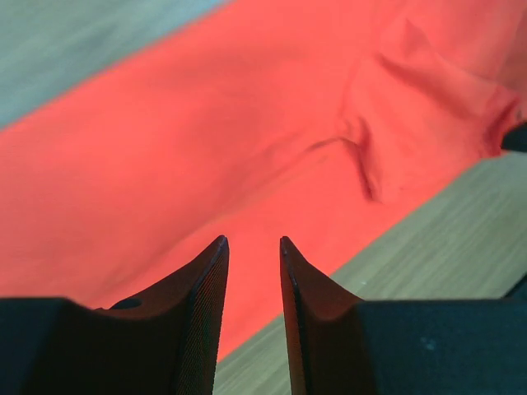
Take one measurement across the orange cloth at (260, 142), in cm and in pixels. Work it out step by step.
True size ≈ 19.9 cm
Opposite edges: (192, 24), (333, 270)
Size in the image = sqrt((333 - 192)^2 + (270 - 24)^2) = 284 px
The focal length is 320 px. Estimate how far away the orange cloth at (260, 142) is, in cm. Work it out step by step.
Depth = focal length * true size / size in the image = 320 * 19.9 / 284 = 22.4 cm
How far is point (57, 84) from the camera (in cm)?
17.1
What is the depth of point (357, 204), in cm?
25.0
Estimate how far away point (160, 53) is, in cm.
18.3
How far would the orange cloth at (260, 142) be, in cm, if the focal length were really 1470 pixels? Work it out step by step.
Depth = focal length * true size / size in the image = 1470 * 19.9 / 284 = 103.0 cm
